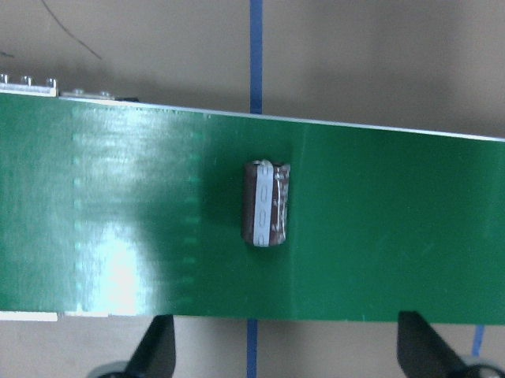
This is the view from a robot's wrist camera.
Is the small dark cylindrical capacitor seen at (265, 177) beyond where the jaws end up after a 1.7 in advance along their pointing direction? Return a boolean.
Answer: true
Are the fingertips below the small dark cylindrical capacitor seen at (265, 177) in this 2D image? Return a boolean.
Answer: true
